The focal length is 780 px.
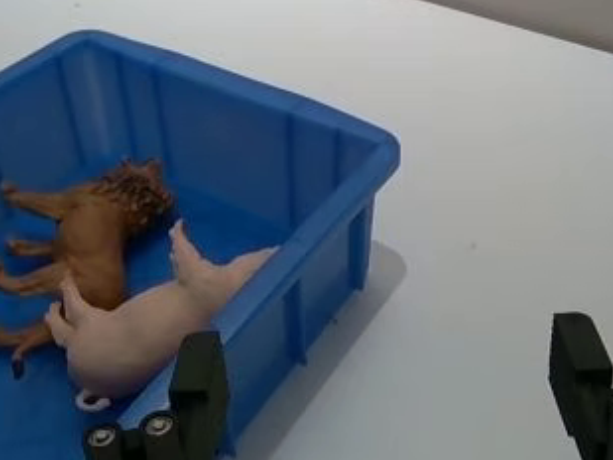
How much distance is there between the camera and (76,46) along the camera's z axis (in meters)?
0.373

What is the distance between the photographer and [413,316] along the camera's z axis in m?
0.340

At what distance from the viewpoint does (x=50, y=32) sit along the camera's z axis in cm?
52.1

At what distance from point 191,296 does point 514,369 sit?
13.3 centimetres

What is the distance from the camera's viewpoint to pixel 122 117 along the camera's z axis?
0.394 m

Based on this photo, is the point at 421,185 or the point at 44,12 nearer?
the point at 421,185

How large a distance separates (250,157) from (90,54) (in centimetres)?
9.6

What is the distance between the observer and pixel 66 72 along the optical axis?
37.3 centimetres

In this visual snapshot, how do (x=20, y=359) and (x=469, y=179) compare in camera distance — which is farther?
(x=469, y=179)

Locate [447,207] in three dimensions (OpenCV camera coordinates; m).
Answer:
(0.071, -0.012, 0.392)

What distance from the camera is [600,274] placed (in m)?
0.356

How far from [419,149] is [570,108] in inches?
4.11

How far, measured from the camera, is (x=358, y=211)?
29.3 centimetres

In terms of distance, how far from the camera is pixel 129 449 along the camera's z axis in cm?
15.2

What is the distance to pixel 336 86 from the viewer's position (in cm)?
47.2

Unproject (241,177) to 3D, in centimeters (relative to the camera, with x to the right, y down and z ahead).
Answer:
(-3.0, -2.5, 37.1)

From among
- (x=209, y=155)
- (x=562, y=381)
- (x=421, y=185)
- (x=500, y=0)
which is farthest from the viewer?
(x=500, y=0)

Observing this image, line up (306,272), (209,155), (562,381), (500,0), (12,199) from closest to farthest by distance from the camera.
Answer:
(562,381), (306,272), (12,199), (209,155), (500,0)

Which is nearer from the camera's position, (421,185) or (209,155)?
(209,155)

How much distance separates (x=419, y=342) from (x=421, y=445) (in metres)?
0.048

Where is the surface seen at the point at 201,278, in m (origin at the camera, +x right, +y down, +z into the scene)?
(-0.040, 0.018, 0.307)

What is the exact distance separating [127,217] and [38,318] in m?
0.055

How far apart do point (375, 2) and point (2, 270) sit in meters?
0.337
